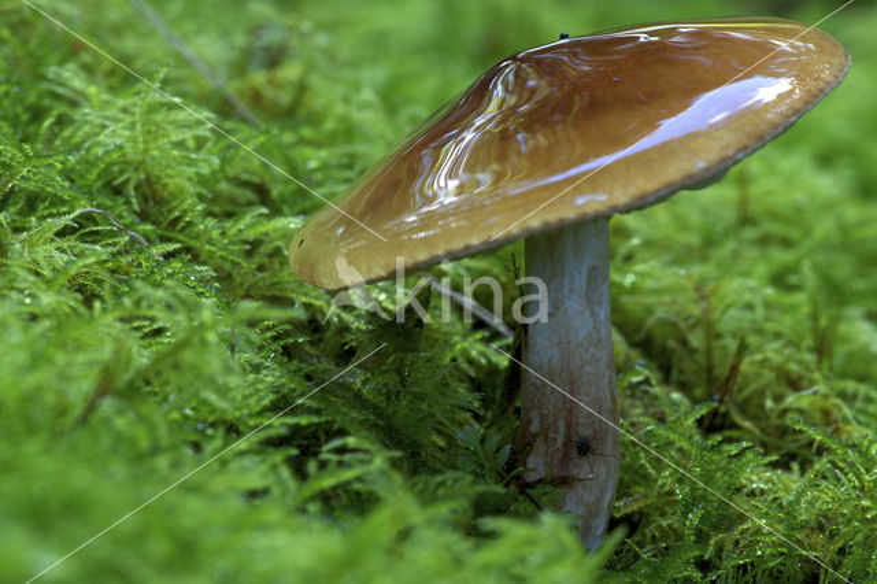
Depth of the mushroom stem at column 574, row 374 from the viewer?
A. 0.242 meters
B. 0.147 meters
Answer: B
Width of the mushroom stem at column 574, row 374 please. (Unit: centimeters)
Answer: 1.4 centimeters
